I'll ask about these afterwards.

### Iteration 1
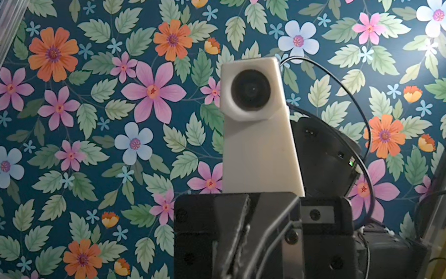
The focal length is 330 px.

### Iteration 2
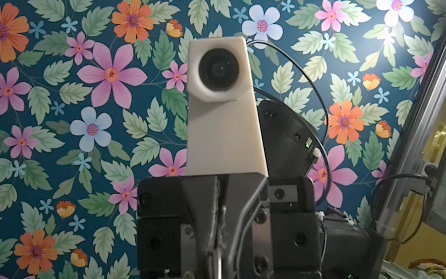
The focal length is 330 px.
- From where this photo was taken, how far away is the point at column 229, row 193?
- 6.3 inches.
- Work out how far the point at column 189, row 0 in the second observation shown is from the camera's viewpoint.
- 27.7 inches.
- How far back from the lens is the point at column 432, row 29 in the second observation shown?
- 28.7 inches.
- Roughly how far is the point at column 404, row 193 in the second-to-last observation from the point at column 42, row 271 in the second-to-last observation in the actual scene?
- 31.8 inches.
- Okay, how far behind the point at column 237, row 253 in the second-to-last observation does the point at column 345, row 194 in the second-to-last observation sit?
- 6.4 inches.
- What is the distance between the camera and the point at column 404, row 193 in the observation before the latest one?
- 28.1 inches.
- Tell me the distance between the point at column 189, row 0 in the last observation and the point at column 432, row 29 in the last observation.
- 21.3 inches.
